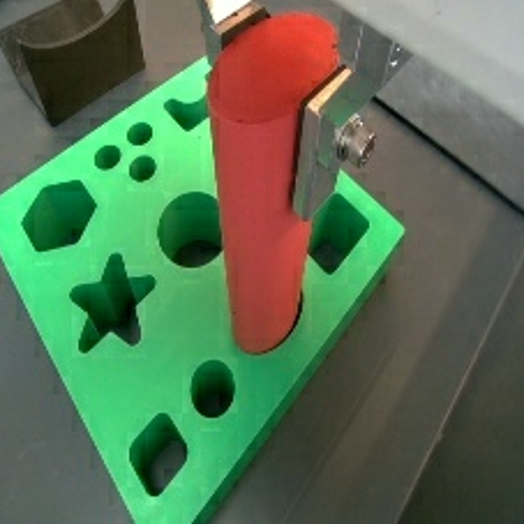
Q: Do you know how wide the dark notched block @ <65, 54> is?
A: Somewhere near 14.2 cm.
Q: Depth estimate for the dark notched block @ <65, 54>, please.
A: The depth is 35.7 cm.
